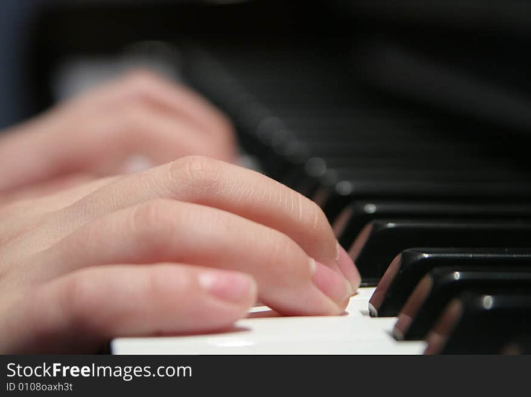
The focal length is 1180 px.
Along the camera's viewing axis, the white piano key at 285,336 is 18.5 centimeters out.
